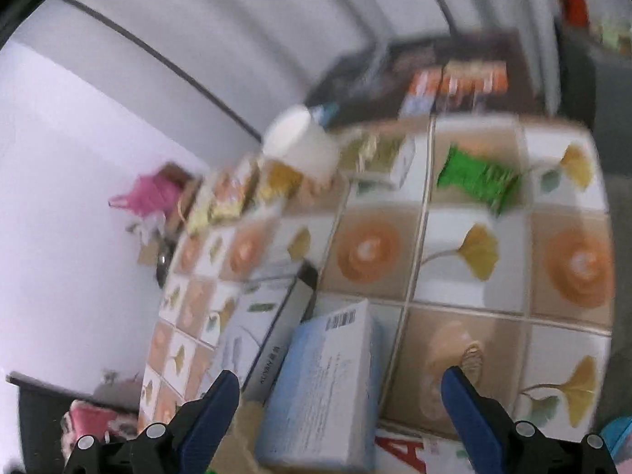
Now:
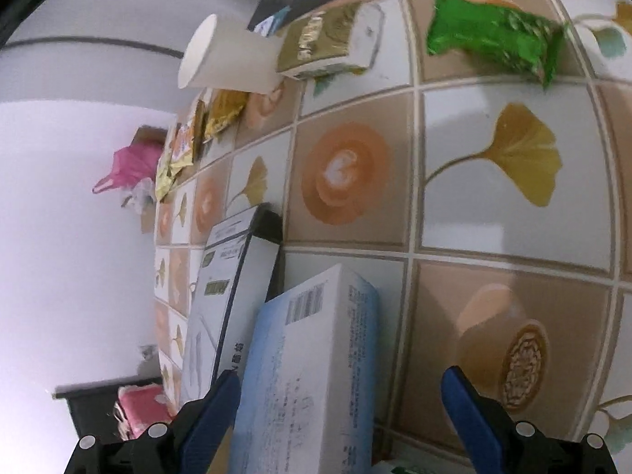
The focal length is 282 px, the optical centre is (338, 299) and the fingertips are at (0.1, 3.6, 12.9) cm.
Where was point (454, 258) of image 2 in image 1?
[432, 307]
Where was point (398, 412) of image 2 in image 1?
[390, 393]
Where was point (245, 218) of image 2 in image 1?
[291, 266]
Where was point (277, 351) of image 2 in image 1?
[318, 348]
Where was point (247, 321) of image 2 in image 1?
[284, 333]
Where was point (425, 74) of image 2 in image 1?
[432, 197]
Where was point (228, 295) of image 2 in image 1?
[275, 313]
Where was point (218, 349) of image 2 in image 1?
[261, 347]
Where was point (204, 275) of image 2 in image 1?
[246, 299]
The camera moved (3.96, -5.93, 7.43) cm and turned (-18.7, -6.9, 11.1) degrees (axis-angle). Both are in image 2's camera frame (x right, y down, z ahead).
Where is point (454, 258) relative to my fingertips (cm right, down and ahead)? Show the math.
Same point in image 1: (432, 307)
Lens distortion: small
Without the rotation = (432, 307) rotated by (18.7, 6.9, -11.1) degrees = (469, 186)
Shift in y = 186 - 258 = -72 px
Pixels from centre = 186 - 299 = -113 px
Depth = (focal length × move down - pixels from centre × move ahead) / shift = (282 × (-5.93) - (-113) × 7.43) / (-72) = (-1672.26 - (-839.59)) / (-72) = -832.67 / (-72) = 11.6 cm
Right of the camera ≈ 5.1 cm
Down from the camera ≈ -1.8 cm
From the fingertips = (right, down, depth) - fingertips = (5.1, -1.8, 11.6) - (0.1, 3.6, 12.9) = (5.0, -5.4, -1.3) cm
Between the fingers? no
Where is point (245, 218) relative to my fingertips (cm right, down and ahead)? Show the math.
Same point in image 1: (291, 266)
Lens distortion: too large to triangulate
Estimated depth ≈ 19.3 cm
Right of the camera ≈ -6.8 cm
Down from the camera ≈ -5.9 cm
From the fingertips = (right, down, depth) - fingertips = (-6.8, -5.9, 19.3) - (0.1, 3.6, 12.9) = (-6.9, -9.5, 6.4) cm
Between the fingers? no
